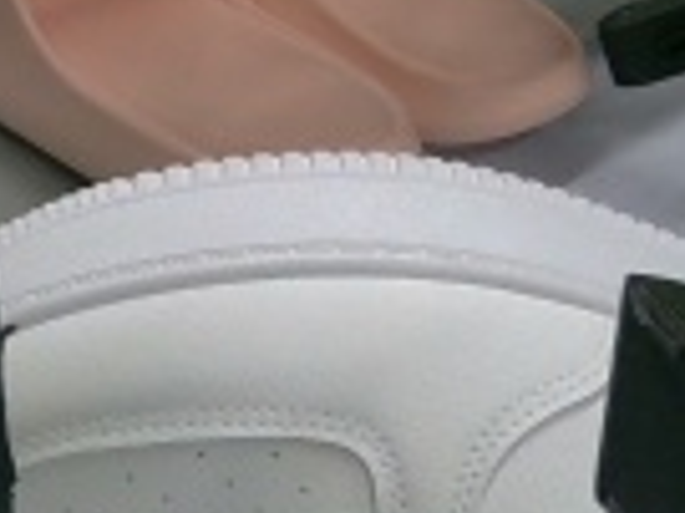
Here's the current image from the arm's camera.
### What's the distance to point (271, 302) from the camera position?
186mm

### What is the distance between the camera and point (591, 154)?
420mm

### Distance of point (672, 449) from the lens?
103mm

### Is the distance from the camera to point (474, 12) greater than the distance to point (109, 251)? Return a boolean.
true

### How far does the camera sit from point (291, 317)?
185mm

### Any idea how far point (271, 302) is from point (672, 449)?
94mm

